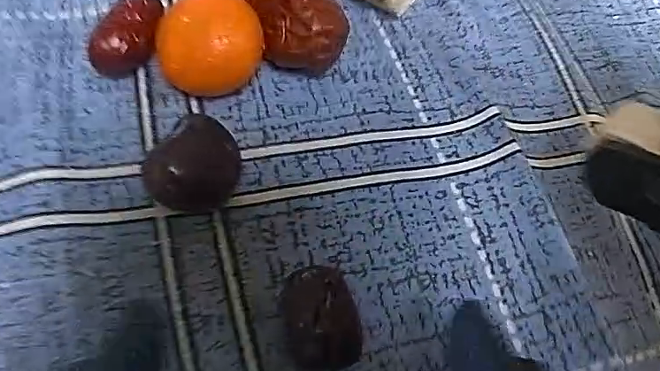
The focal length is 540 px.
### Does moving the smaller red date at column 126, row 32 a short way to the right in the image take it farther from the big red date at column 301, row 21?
no

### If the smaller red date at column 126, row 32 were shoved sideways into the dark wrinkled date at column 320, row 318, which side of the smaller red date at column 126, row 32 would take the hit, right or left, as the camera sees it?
right

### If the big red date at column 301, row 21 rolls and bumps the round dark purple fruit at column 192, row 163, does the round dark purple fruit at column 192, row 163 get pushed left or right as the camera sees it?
left

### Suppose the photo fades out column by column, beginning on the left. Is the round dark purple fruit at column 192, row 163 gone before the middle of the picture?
yes

